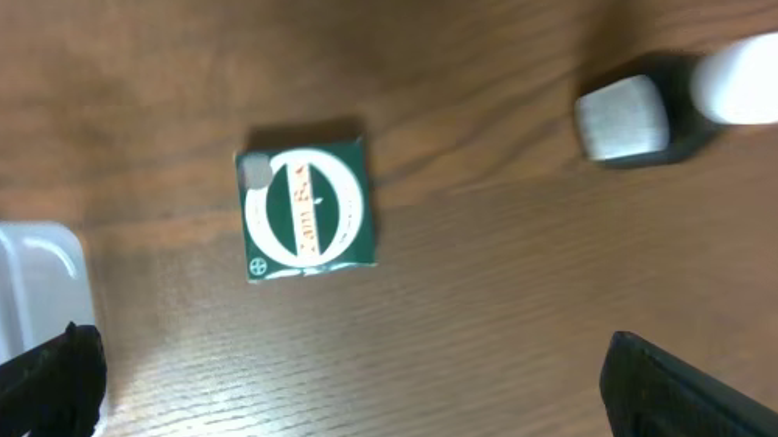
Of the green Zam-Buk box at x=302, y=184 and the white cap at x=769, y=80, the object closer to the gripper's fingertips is the green Zam-Buk box.
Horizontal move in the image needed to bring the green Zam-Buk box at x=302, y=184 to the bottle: right.
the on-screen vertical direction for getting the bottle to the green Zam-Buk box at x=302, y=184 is down
